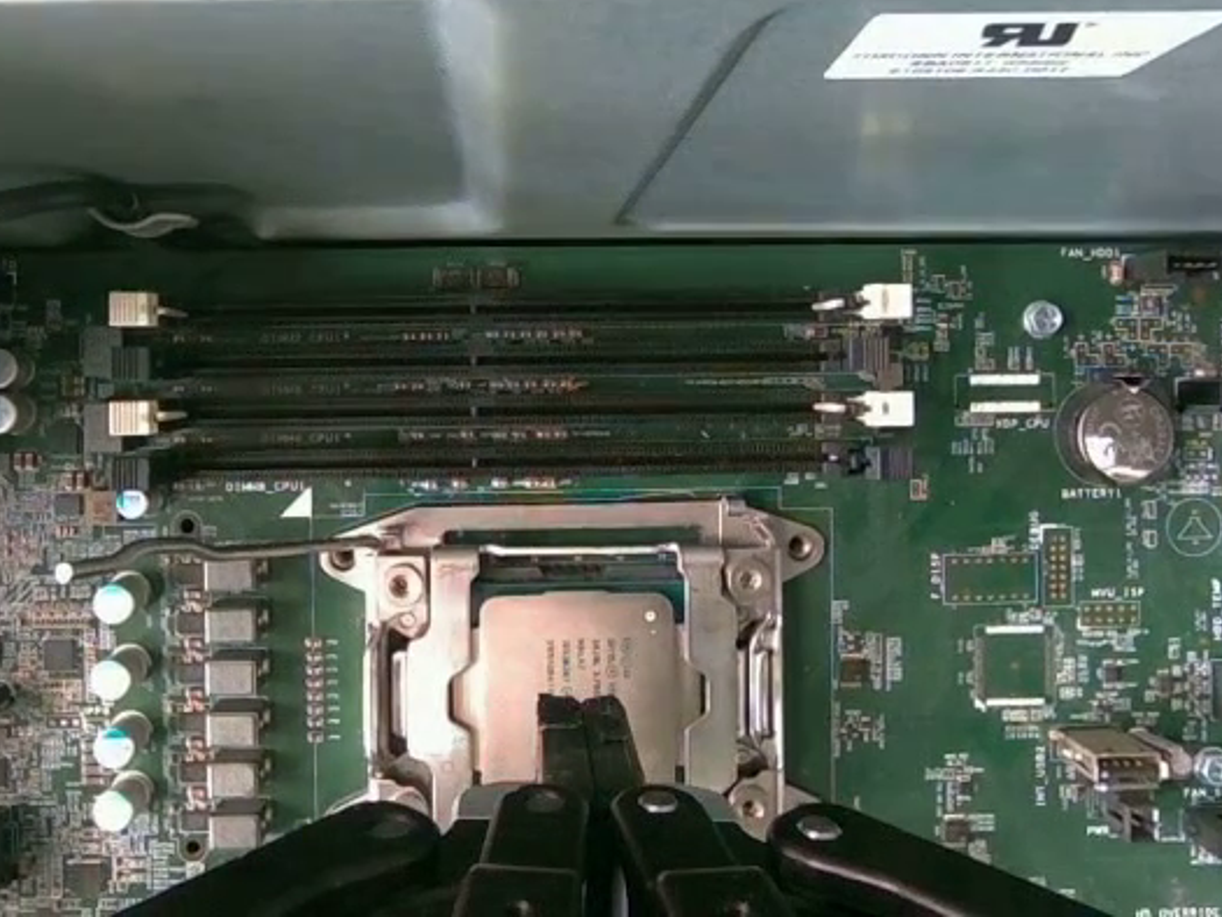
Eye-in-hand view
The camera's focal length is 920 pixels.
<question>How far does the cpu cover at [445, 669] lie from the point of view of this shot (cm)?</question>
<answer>18.1</answer>
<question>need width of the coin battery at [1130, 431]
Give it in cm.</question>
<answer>2.3</answer>
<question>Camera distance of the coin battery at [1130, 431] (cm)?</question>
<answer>18.6</answer>
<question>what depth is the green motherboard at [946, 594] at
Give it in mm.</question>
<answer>191</answer>
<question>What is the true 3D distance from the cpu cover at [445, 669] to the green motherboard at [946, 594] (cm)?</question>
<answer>10.5</answer>
